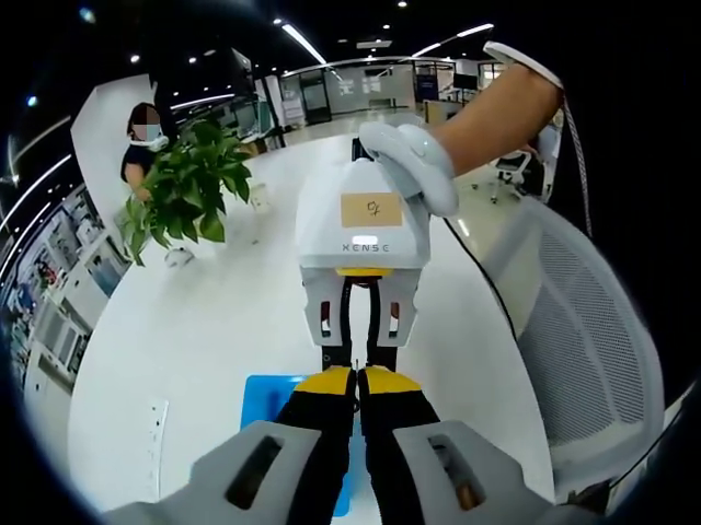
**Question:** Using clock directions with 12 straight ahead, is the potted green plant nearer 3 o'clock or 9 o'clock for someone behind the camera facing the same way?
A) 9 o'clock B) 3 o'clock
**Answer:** A)

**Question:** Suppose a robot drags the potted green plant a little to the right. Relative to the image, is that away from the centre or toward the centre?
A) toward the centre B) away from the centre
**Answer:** A)

